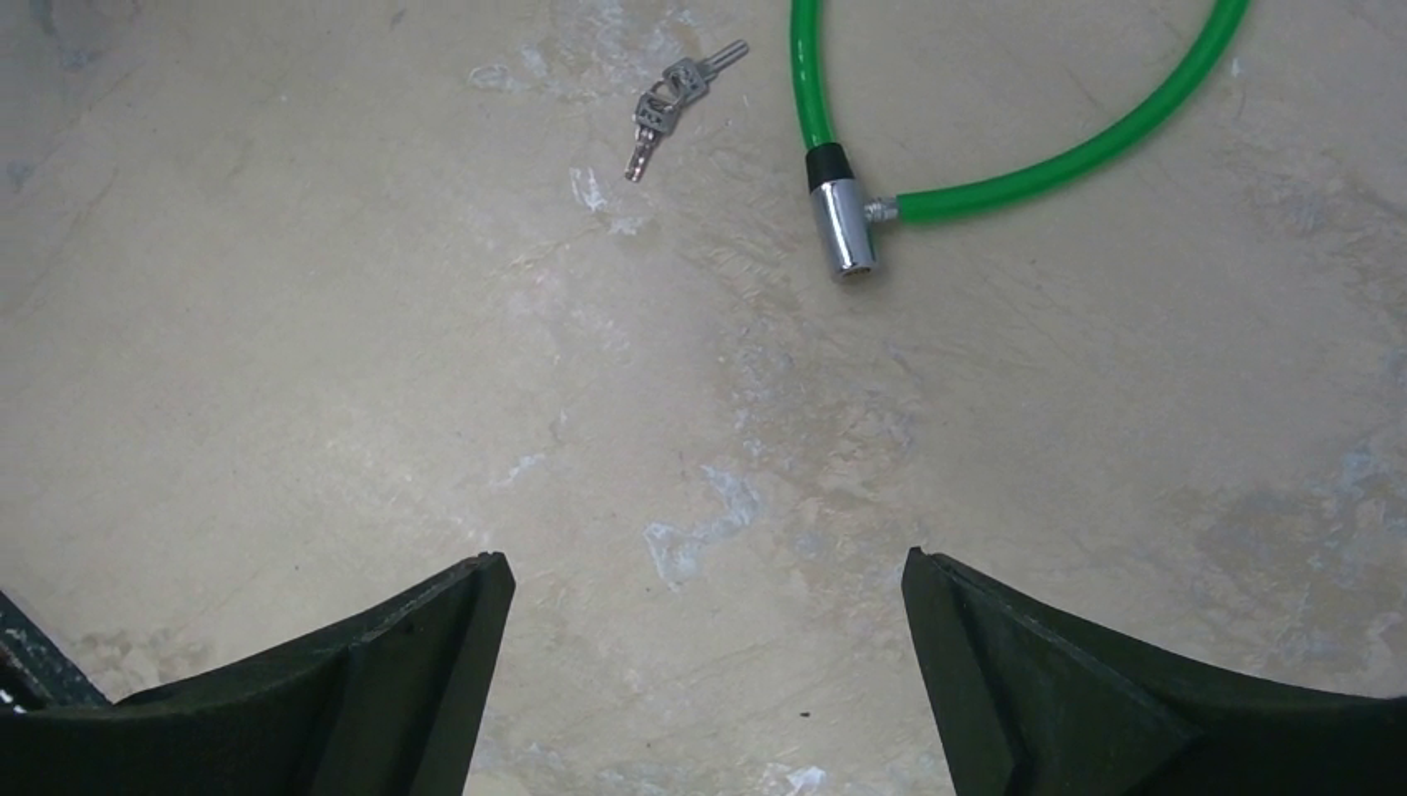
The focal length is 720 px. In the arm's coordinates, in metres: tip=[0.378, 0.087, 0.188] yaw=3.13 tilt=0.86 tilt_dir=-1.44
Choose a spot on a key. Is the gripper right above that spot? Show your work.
Key: at (691, 73)
Where the gripper would land: (766, 530)
Offset right in the image ≈ -0.032 m
Offset up in the image ≈ 0.211 m
Image right, in the arm's axes = (cos(yaw), sin(yaw)) = (cos(3.13), sin(3.13)) = (-1.000, 0.012)
Image up, in the arm's axes = (-sin(yaw), cos(yaw)) = (-0.012, -1.000)
Move = offset right * image right + offset up * image up = -0.032 * (-1.000, 0.012) + 0.211 * (-0.012, -1.000) = (0.029, -0.211) m
New position = tip + move = (0.378, 0.087) + (0.029, -0.211) = (0.407, -0.124) m
Length of the move = sqrt(0.029^2 + (-0.211)^2) = 0.213 m
Lined up (within 0.02 m)? 0.213 >= 0.02, so no
